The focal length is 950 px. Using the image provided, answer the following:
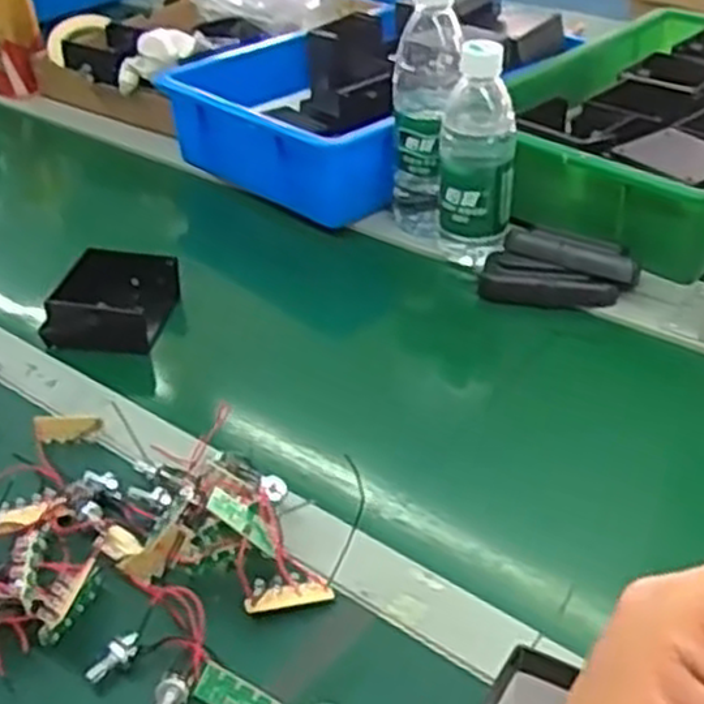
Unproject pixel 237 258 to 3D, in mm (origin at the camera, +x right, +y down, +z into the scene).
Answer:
(-128, -105, 1066)

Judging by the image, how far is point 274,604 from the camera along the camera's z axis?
0.530m

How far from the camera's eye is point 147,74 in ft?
3.443

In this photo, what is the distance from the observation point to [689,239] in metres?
0.786

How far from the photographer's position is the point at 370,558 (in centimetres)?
54.2

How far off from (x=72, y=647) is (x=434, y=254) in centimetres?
47.3

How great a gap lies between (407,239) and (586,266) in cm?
18.0

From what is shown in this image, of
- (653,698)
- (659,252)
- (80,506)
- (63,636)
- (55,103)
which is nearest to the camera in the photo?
(653,698)

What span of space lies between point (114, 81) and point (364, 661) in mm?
804

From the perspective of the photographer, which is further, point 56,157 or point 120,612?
point 56,157

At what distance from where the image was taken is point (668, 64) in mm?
999

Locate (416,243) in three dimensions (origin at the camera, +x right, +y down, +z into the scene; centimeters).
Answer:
(5.9, -10.0, 87.1)

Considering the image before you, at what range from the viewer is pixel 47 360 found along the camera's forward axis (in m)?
0.716

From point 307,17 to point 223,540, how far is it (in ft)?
2.920

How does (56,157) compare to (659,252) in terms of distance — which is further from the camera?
(56,157)

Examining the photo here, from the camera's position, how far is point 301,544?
0.558 m

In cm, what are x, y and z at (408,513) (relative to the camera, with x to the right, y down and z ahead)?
(3.5, 10.0, 60.7)

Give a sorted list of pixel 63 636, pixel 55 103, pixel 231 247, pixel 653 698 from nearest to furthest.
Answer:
1. pixel 653 698
2. pixel 63 636
3. pixel 231 247
4. pixel 55 103

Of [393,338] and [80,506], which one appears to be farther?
[393,338]

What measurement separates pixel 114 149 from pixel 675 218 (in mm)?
704

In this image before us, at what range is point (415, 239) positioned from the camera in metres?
0.875

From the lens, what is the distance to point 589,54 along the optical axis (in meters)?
1.015

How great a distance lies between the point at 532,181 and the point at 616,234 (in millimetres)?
84
